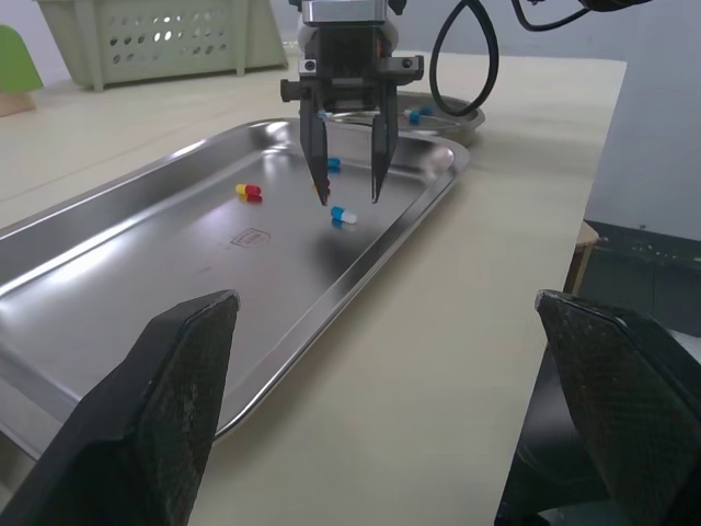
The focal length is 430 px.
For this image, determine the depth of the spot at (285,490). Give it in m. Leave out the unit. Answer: 0.138
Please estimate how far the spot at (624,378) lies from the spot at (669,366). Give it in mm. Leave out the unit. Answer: 8
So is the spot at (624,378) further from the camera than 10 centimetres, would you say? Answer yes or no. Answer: No
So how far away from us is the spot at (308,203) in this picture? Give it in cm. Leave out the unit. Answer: 30.4
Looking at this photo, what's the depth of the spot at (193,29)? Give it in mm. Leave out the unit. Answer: 643
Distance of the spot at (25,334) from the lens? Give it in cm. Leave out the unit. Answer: 20.7
